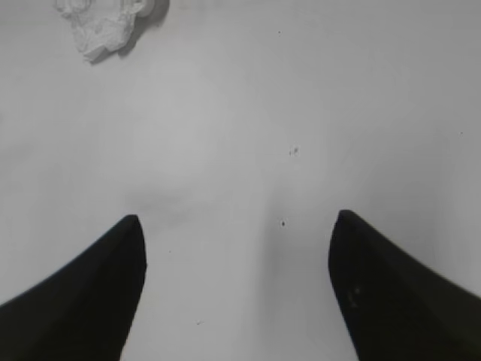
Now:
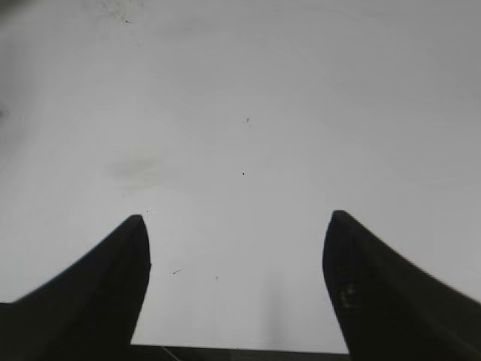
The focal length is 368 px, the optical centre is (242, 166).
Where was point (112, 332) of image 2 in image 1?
on the gripper
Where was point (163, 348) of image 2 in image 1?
out of view
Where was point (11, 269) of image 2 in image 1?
hidden
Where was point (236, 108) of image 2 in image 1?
[279, 128]
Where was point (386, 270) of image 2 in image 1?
on the gripper
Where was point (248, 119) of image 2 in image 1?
[293, 146]
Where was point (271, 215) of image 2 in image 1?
[307, 272]
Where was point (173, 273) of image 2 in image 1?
[195, 322]
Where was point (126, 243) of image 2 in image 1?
on the gripper
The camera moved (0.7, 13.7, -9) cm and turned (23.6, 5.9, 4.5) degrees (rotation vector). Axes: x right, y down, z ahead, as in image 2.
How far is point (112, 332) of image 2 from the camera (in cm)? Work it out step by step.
In image 1: it moves with the camera, so can't triangulate
Depth ~ 8.8 cm
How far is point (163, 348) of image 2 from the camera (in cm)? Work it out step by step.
In image 1: out of view, so can't triangulate
Depth ~ 27.4 cm
